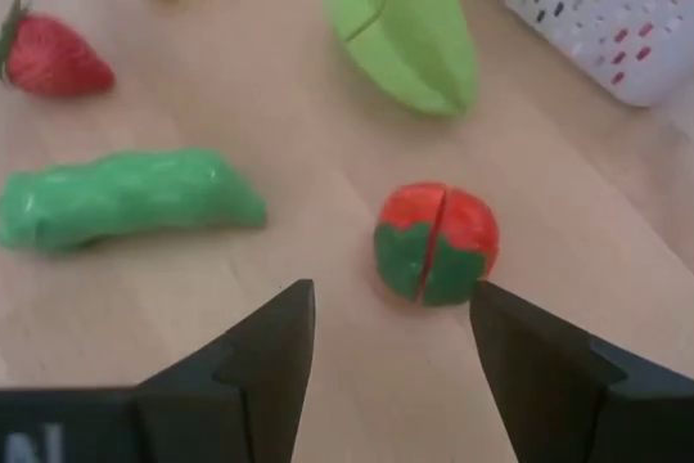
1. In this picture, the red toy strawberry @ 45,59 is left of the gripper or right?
left
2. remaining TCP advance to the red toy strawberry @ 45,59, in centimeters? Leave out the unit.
7.6
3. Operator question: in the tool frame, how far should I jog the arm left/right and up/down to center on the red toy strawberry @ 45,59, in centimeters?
13.3 to the left, 6.1 up
